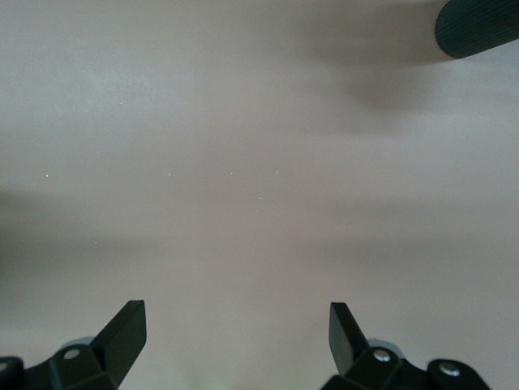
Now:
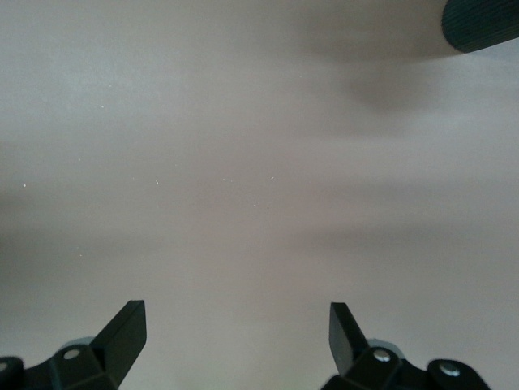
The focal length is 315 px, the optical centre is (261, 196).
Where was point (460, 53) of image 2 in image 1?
[452, 58]
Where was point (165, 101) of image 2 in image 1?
[179, 100]
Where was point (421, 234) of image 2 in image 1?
[417, 228]
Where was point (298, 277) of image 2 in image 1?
[300, 268]
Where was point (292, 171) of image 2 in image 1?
[295, 166]
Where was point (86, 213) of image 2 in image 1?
[102, 202]
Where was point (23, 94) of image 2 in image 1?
[49, 91]
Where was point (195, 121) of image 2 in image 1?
[206, 118]
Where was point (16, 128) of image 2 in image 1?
[42, 122]
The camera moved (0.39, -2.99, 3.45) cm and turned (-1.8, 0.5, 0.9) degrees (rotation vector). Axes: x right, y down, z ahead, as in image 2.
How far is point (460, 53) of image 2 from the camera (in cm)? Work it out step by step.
Match in image 1: (452, 58)
Lens distortion: small
Without the rotation = (452, 58) rotated by (1.8, -0.5, -0.9) degrees = (449, 44)
Parallax in x = 449 − 460 = -11 px
Pixels from centre = 449 − 261 = 188 px
Depth = (focal length × move right − pixels from centre × move ahead) / parallax = (315 × 0.39 − 188 × 3.45) / (-11) = (122.85 − 648.6) / (-11) = -525.75 / (-11) = 47.8 cm
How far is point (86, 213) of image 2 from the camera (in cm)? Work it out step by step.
Match in image 1: (102, 202)
Lens distortion: small
Without the rotation = (102, 202) rotated by (1.8, -0.5, -0.9) degrees = (99, 195)
Parallax in y = 195 − 213 = -18 px
Pixels from centre = 195 − 196 = -1 px
Depth = (focal length × move down − pixels from centre × move ahead) / parallax = (315 × (-2.99) − (-1) × 3.45) / (-18) = (-941.85 − (-3.45)) / (-18) = -938.4 / (-18) = 52.1 cm
